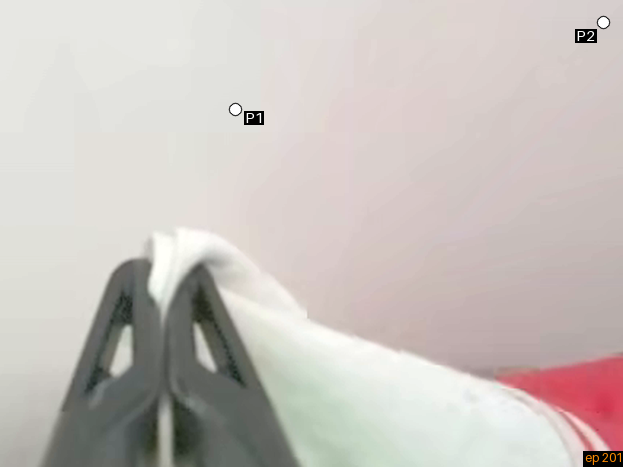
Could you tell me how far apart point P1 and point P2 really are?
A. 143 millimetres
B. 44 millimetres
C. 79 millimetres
A
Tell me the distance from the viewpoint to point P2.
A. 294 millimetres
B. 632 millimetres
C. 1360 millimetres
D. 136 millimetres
A
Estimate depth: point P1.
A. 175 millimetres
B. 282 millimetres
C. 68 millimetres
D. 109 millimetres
B
